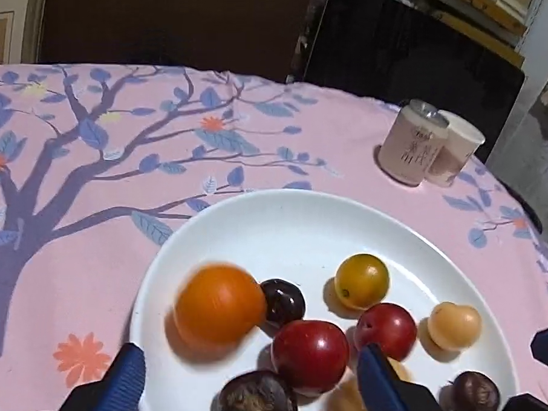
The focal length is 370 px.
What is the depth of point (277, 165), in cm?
35.6
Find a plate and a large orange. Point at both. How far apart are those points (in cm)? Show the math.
Plate: pixel (293, 236), depth ≈ 26.8 cm
Large orange: pixel (219, 304), depth ≈ 17.6 cm
Gap across the image ≈ 5.9 cm
Depth gap = 26.8 - 17.6 = 9.2 cm
Total distance = √(gap across the image² + depth gap²) = √(5.9² + 9.2²) = 10.9 cm
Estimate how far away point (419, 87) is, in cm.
118.4
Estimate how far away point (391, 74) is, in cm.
113.1
